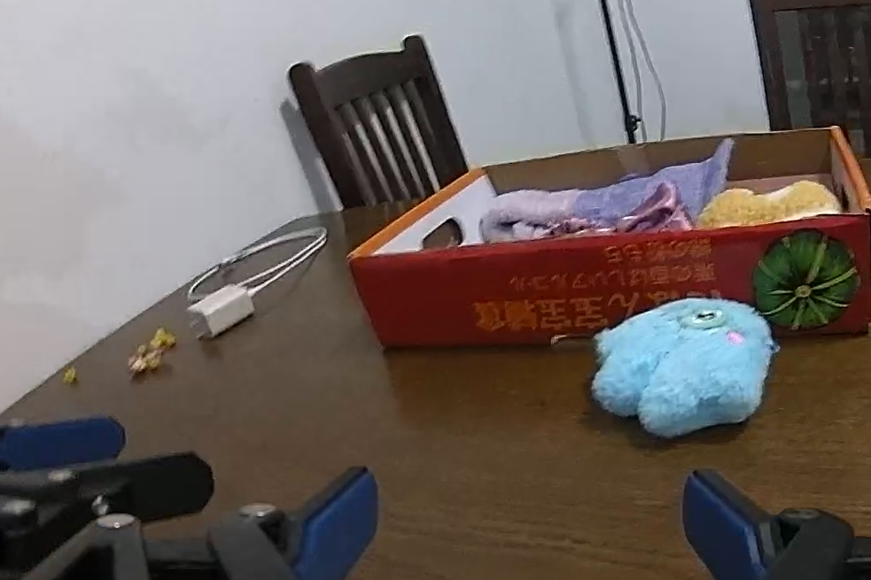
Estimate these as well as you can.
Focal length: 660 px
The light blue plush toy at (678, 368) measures 0.09 meters across.
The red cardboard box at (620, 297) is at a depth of 0.37 meters.
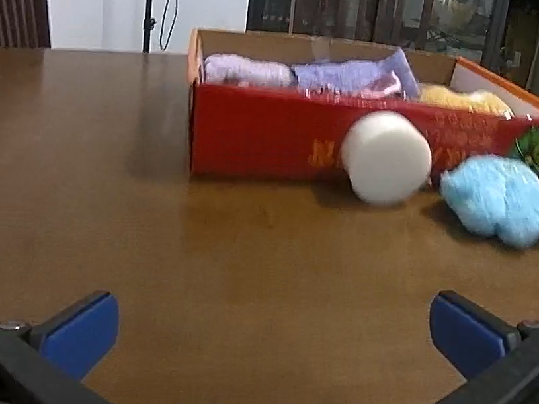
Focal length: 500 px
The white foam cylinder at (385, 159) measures 0.06 meters across.
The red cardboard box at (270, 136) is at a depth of 0.34 meters.
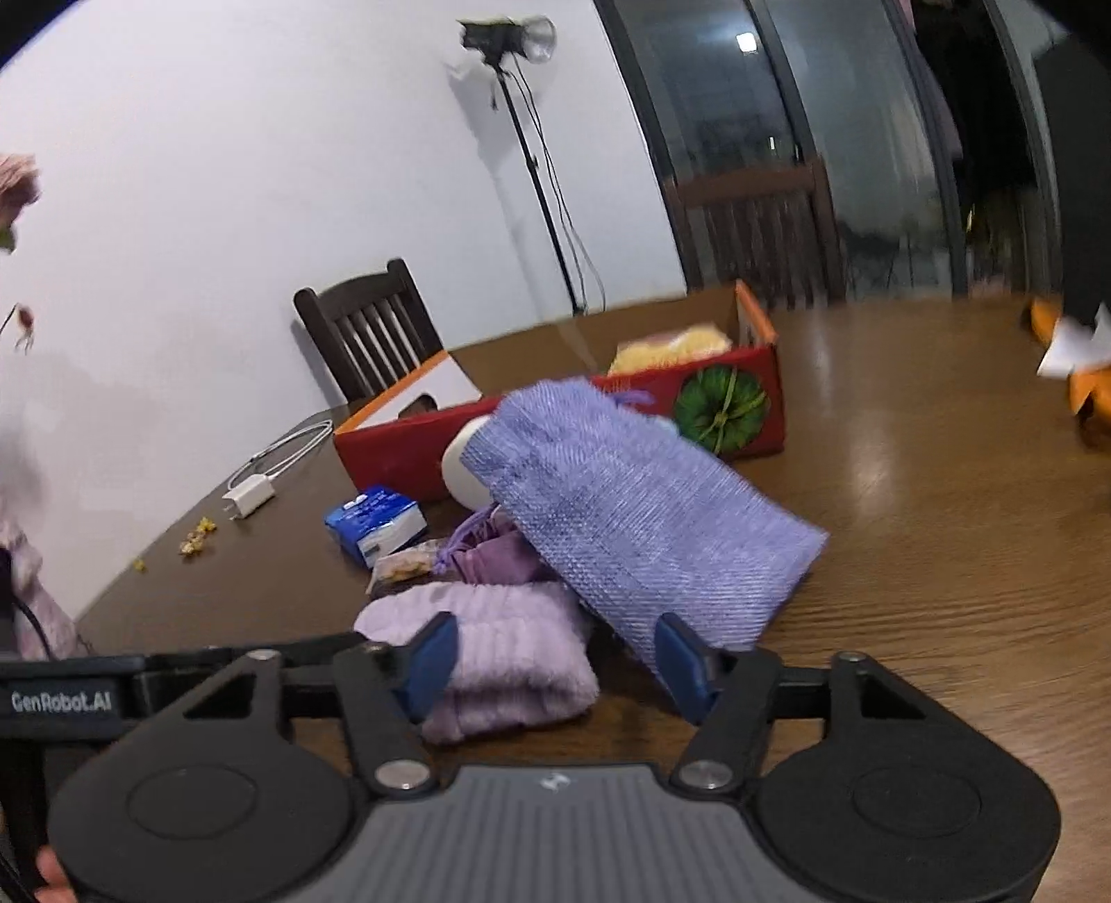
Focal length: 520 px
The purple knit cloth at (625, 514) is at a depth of 0.19 meters.
